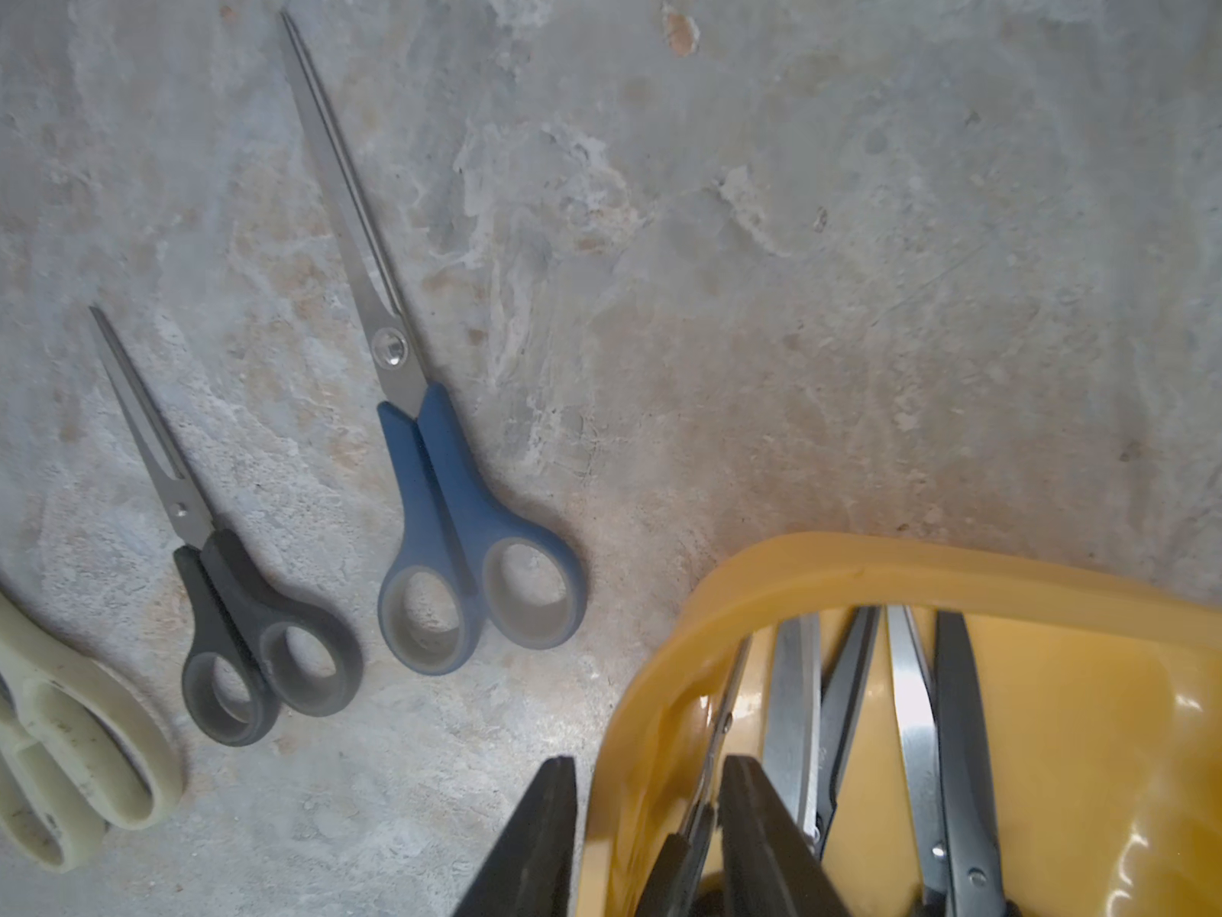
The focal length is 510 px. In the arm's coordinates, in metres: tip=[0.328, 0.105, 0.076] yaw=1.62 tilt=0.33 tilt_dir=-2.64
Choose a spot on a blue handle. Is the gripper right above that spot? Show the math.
Blue handle: pixel (463, 529)
Spot straight below the gripper: (688, 615)
Gap right in the image ≈ -0.068 m
Gap up in the image ≈ 0.024 m
Image right, in the arm's axes = (cos(yaw), sin(yaw)) = (cos(1.62), sin(1.62)) = (-0.049, 0.999)
Image up, in the arm's axes = (-sin(yaw), cos(yaw)) = (-0.999, -0.049)
Move = gap right × image right + gap up × image up = -0.068 × (-0.049, 0.999) + 0.024 × (-0.999, -0.049) = (-0.021, -0.069) m
Goal = tip + move = (0.328, 0.105) + (-0.021, -0.069) = (0.307, 0.036) m
Length of the move = √((-0.021)² + (-0.069)²) = 0.072 m
Lined up (within 0.02 m)? 0.072 ≥ 0.02, so no
